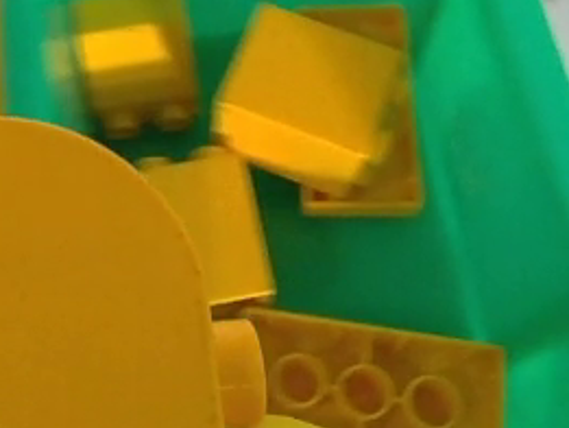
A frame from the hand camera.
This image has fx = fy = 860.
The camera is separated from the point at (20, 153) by 73 mm.
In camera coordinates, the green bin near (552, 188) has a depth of 184 mm.
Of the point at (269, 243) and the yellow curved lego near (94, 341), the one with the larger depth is the point at (269, 243).
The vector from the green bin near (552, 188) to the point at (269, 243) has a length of 92 mm.
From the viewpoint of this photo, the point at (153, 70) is 242 mm away.
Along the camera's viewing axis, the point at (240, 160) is 229 mm out.
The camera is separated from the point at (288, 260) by 252 mm.
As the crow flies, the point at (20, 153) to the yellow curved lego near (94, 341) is 17 mm.
